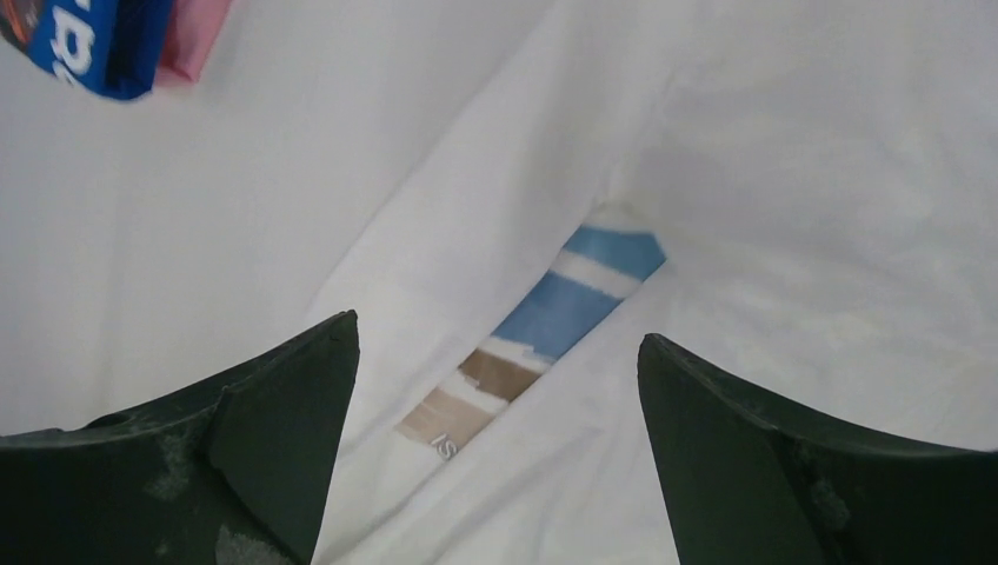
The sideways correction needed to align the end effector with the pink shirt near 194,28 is 0.183 m to the left.
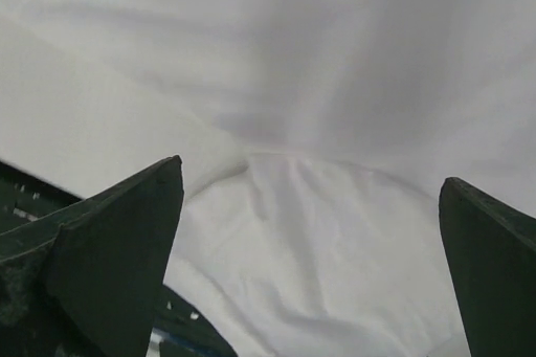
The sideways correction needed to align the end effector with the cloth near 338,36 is 0.014 m to the right.
